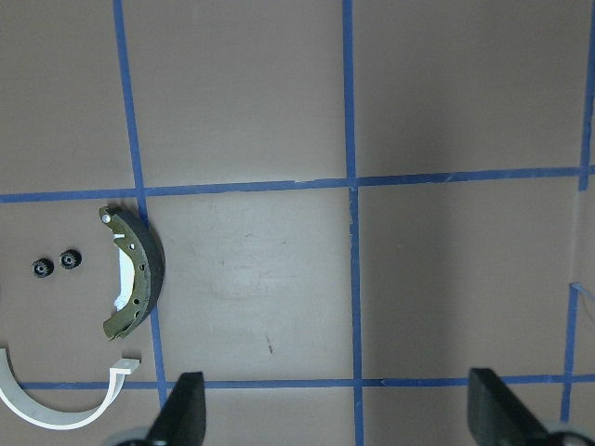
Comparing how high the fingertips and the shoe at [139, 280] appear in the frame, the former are lower.
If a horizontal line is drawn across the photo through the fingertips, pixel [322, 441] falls below it.
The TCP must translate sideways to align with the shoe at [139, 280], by 19.6 cm to the left.
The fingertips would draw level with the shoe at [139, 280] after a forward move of 32.3 cm.
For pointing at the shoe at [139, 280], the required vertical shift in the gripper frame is down.
